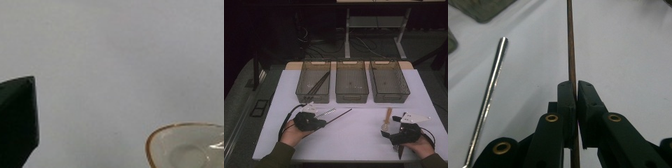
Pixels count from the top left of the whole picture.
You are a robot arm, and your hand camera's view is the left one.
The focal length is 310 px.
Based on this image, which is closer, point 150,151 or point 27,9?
point 150,151

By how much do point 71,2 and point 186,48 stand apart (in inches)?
3.54

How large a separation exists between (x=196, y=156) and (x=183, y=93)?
0.110ft

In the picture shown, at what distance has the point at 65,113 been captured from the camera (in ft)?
0.520

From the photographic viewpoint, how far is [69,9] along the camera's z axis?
0.682ft

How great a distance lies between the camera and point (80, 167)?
14.0 cm

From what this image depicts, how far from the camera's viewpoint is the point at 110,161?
0.455 ft

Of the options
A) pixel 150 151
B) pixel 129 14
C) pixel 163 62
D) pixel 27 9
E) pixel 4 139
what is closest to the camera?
pixel 4 139

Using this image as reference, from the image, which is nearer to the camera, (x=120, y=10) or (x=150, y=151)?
(x=150, y=151)

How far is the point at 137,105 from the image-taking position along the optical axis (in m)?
0.154

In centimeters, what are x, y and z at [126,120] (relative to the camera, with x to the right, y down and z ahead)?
(0.7, 1.8, 15.0)

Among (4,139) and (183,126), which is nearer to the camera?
(4,139)

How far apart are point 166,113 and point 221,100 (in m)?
0.028

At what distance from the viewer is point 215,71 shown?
0.157 metres

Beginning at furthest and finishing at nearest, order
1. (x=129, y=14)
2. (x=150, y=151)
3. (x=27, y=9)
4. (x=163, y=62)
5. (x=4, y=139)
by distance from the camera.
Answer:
(x=27, y=9), (x=129, y=14), (x=163, y=62), (x=150, y=151), (x=4, y=139)

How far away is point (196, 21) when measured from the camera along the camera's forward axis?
7.12 inches

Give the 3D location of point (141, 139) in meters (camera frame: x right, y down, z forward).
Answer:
(0.014, 0.025, 0.143)

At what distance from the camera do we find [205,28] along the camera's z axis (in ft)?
0.577

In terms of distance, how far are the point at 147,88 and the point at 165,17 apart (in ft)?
0.177

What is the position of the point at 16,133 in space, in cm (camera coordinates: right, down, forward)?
(-2.3, 1.2, 7.8)

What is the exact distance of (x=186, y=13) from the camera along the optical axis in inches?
7.32
